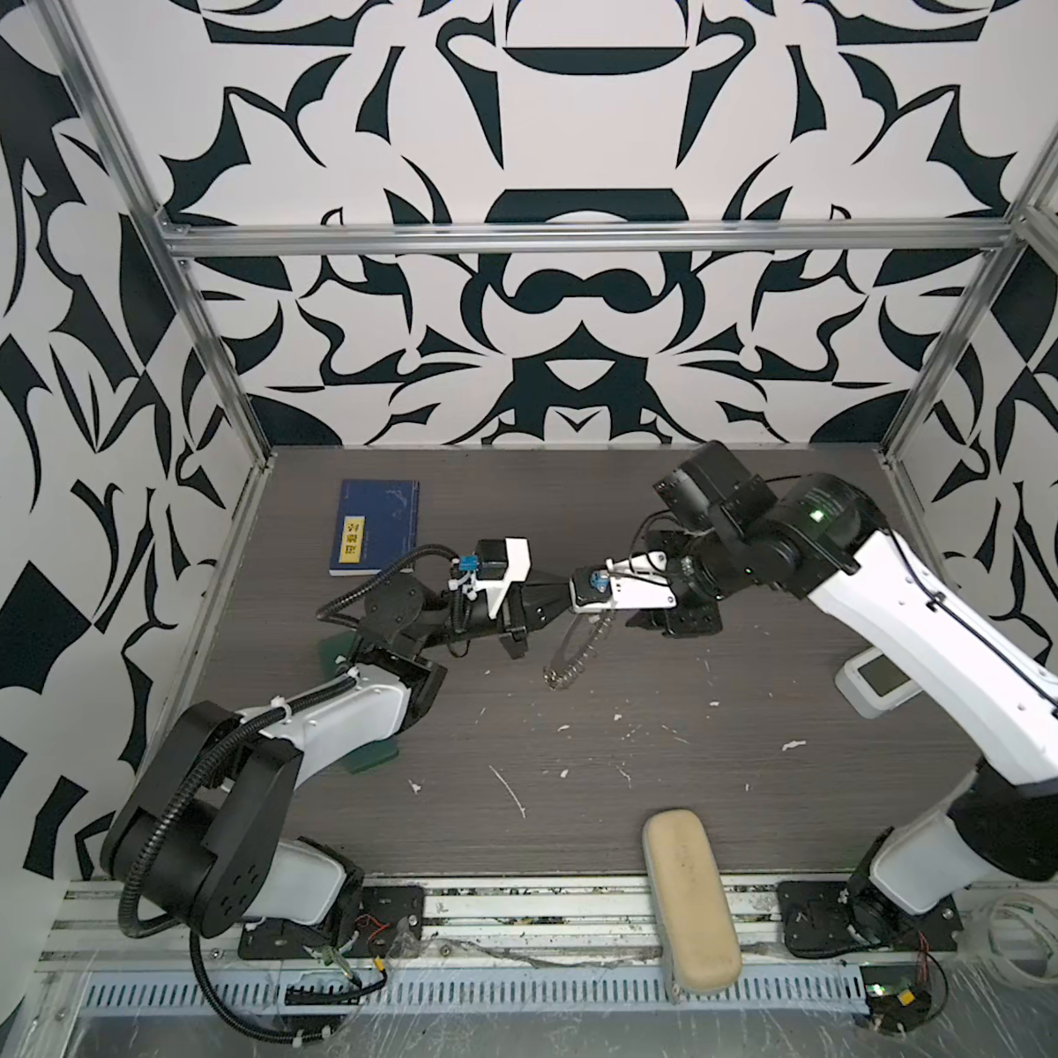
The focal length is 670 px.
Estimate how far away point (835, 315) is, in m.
1.069
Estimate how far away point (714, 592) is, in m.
0.579
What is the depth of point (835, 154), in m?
0.885
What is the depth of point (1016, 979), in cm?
68.8
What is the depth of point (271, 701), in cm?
50.2
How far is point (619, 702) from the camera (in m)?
0.922
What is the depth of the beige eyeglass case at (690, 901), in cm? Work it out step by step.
Edge pixels: (655, 908), (726, 894)
Actual size ≈ 8.1 cm
Size in pixels = sqrt((726 - 655)^2 + (908 - 894)^2) = 72 px
Distance = focal length * actual size / size in pixels = 670 * 8.1 / 72 = 75.4 cm
